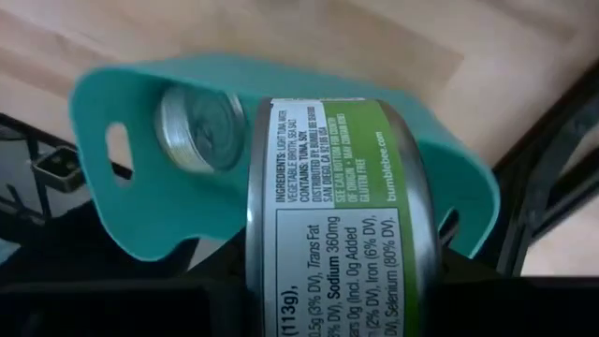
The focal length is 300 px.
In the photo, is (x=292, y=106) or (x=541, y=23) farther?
(x=541, y=23)

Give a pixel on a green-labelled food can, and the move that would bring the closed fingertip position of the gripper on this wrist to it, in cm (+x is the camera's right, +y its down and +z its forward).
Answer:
[337,215], offset (-0.2, -0.9, -4.6)

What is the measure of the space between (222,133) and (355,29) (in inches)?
5.85

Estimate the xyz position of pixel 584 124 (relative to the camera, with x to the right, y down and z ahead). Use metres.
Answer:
(0.212, -0.033, 0.223)

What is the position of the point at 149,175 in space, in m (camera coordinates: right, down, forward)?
(-0.135, 0.006, 0.279)

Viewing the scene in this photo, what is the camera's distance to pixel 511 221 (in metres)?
0.239

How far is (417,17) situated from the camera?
0.760ft

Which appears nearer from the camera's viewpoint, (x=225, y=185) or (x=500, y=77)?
(x=500, y=77)

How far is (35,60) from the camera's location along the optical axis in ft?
1.092

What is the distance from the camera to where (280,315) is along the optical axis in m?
0.060

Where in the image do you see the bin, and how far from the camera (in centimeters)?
(112,220), 25.3 centimeters

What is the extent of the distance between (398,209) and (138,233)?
0.267 m

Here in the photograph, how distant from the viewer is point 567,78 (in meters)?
0.232

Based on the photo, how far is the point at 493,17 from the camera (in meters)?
0.221

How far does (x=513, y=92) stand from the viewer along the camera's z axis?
245mm

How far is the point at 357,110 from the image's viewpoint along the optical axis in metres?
0.083

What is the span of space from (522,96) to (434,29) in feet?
0.303

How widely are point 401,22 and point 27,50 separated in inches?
15.10
